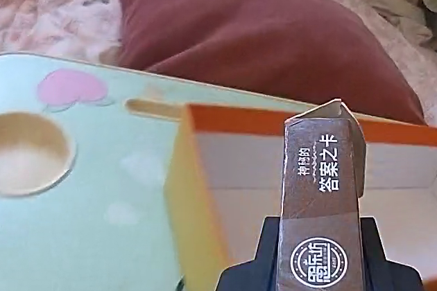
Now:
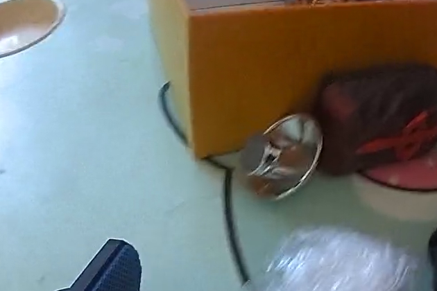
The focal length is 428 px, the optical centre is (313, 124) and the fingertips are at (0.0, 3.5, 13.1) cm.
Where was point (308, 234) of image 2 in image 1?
out of view
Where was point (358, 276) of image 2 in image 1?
out of view
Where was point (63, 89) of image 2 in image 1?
[75, 266]
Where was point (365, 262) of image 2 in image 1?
out of view
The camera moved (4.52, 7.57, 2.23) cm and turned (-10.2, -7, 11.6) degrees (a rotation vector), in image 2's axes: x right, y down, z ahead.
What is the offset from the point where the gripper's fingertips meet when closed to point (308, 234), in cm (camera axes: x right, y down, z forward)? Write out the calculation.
In image 1: out of view, so can't triangulate
Depth by eye ≈ 12.9 cm
Right of the camera = (x - centre x) * depth / focal length = (308 - 313) * 12.9 / 428 = -0.2 cm
Down from the camera = (y - centre y) * depth / focal length = (234 - 124) * 12.9 / 428 = 3.3 cm
From the fingertips = (right, down, depth) - fingertips = (-0.2, 3.3, 12.9) - (0.0, 3.5, 13.1) = (-0.2, -0.2, -0.2) cm
Is that point where the fingertips would close? yes
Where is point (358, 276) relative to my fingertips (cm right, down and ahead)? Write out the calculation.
In image 1: out of view, so can't triangulate
Depth by eye ≈ 11.4 cm
Right of the camera ≈ 1.2 cm
Down from the camera ≈ 4.3 cm
From the fingertips = (right, down, depth) - fingertips = (1.2, 4.3, 11.4) - (0.0, 3.5, 13.1) = (1.2, 0.8, -1.7) cm
Is that point where the fingertips would close? yes
